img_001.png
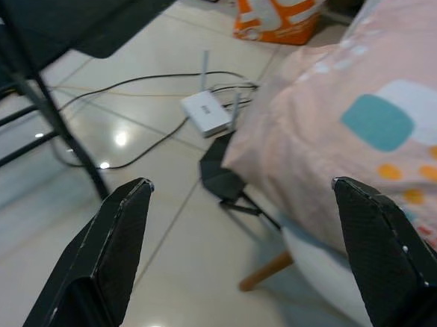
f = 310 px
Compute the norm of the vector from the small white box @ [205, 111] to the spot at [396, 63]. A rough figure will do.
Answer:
651mm.
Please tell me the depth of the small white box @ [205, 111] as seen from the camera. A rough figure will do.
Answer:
902mm.
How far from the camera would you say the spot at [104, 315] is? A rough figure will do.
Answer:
74mm.
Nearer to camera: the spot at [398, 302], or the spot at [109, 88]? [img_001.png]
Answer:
The spot at [398, 302].
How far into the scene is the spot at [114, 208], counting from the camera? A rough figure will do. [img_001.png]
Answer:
85mm.
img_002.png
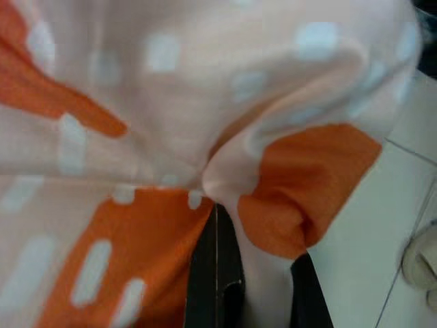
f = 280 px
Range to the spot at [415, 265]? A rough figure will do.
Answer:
656mm.
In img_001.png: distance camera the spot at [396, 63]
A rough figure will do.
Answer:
288mm.
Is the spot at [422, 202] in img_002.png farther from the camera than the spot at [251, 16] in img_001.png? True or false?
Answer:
False.
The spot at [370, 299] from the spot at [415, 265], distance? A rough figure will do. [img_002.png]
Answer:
134mm.
